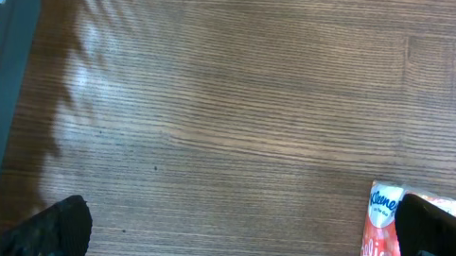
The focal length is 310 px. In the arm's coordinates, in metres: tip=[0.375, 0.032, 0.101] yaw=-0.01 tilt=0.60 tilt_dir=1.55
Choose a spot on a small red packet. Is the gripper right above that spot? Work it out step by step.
Small red packet: pixel (379, 253)
Spot straight below the gripper: (242, 178)
Offset right in the picture ≈ 0.078 m
Offset up in the picture ≈ -0.039 m
Picture right, in the arm's axes = (cos(yaw), sin(yaw)) = (cos(-0.01), sin(-0.01)) = (1.000, -0.010)
Picture up, in the arm's axes = (-sin(yaw), cos(yaw)) = (0.010, 1.000)
Move = offset right * picture right + offset up * picture up = 0.078 * (1.000, -0.010) + (-0.039) * (0.010, 1.000) = (0.078, -0.040) m
Target = tip + move = (0.375, 0.032) + (0.078, -0.040) = (0.453, -0.008) m
Length of the move = sqrt(0.078^2 + (-0.040)^2) = 0.088 m
Lined up (within 0.02 m)? 0.088 >= 0.02, so no
